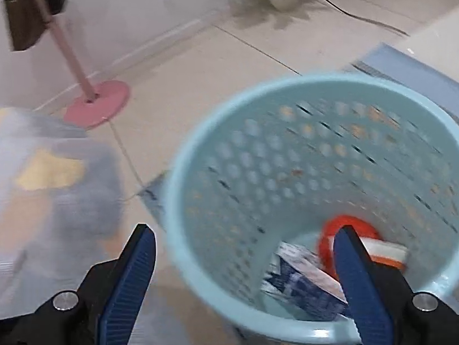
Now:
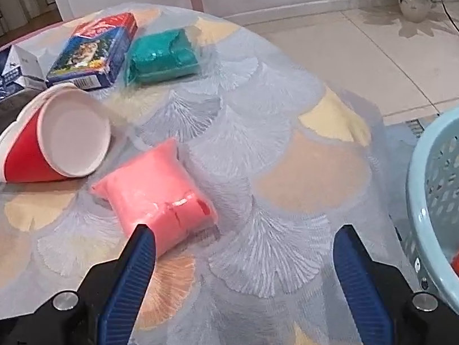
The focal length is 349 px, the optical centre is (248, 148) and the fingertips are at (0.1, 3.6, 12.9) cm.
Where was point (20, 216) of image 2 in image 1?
out of view
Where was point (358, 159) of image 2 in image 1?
[46, 201]
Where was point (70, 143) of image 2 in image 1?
out of view
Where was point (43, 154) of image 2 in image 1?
out of view
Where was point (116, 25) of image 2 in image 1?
out of view
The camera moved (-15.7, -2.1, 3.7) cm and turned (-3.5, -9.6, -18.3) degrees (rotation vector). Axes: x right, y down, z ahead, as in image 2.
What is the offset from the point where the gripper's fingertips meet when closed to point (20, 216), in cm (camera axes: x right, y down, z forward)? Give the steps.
Same point in image 1: out of view, so can't triangulate
Estimated depth ≈ 17.9 cm
Right of the camera ≈ -14.1 cm
Down from the camera ≈ 4.2 cm
From the fingertips = (right, down, depth) - fingertips = (-14.1, 4.2, 17.9) - (0.1, 3.6, 12.9) = (-14.2, 0.6, 5.0) cm
If I closed now, would that point be between the fingertips? no
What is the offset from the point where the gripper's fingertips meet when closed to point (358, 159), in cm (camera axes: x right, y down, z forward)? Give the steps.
Same point in image 1: (46, 201)
Lens distortion: too large to triangulate
Estimated depth ≈ 17.9 cm
Right of the camera ≈ 5.8 cm
Down from the camera ≈ 0.6 cm
From the fingertips = (right, down, depth) - fingertips = (5.8, 0.6, 17.9) - (0.1, 3.6, 12.9) = (5.7, -3.0, 5.0) cm
If I closed now, would that point be between the fingertips? no
